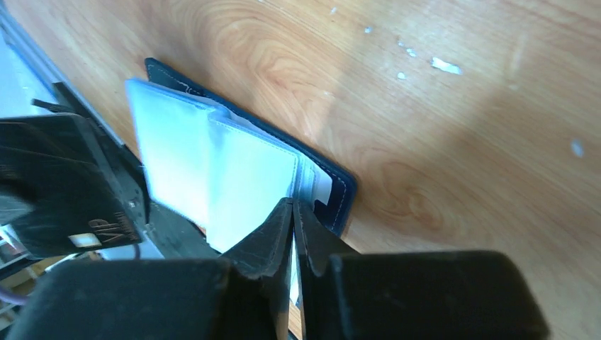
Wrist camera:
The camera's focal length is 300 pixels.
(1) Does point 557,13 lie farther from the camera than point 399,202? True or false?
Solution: False
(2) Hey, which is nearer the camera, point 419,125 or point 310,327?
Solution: point 310,327
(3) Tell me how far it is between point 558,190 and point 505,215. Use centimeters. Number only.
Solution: 1.6
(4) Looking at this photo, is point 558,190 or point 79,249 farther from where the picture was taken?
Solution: point 79,249
